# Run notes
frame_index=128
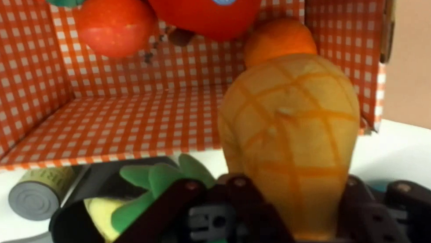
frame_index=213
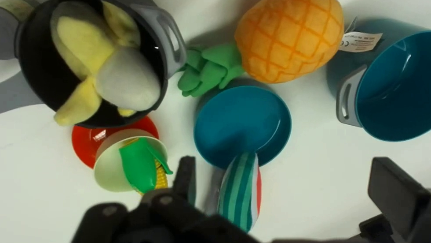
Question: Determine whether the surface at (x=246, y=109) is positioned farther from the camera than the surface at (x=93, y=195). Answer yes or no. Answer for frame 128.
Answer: No.

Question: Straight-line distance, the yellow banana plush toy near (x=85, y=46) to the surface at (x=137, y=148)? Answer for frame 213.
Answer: Best guess: 12.7cm.

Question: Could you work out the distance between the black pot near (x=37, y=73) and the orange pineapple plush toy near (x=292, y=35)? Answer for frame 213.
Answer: Straight line: 21.4cm.

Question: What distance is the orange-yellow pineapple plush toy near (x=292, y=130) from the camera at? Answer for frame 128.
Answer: It's roughly 11.9cm from the lens.

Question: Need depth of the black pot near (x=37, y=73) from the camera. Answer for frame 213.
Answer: Close to 27.0cm.

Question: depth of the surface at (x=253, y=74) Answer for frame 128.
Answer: 13.9cm, roughly.

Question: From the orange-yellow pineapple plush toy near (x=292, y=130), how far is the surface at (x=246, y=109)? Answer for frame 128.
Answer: Looks like 2.3cm.

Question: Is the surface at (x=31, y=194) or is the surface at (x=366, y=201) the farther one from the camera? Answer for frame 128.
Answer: Farther: the surface at (x=31, y=194)

